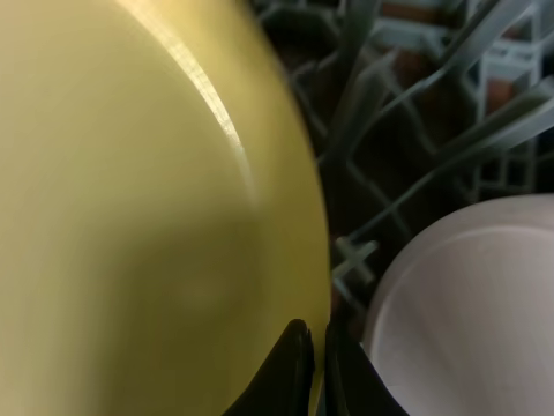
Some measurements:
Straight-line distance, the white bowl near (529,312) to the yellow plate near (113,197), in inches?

Around 4.7 in

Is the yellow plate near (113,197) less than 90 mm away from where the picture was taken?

No

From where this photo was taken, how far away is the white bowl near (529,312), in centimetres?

Around 8.6 cm

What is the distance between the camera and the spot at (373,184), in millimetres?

Around 174 mm

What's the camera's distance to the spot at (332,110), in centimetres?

Around 17.8 cm

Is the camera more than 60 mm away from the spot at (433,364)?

Yes

